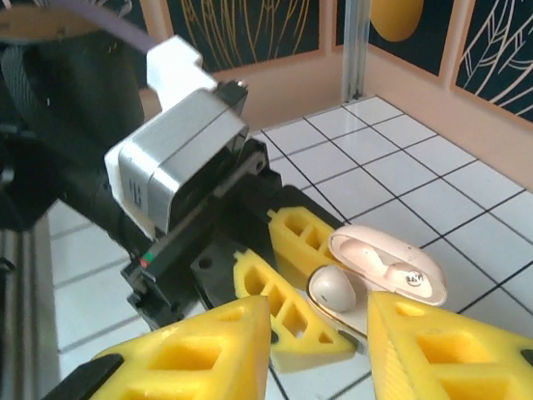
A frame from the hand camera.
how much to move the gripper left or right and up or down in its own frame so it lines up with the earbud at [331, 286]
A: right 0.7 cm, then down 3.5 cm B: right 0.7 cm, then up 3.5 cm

A

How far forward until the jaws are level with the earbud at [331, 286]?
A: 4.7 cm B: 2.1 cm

A

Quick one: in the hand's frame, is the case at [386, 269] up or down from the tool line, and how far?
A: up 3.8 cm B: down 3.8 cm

B

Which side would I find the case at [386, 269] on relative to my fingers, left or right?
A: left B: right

B

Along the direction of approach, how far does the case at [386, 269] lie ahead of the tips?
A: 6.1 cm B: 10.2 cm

A

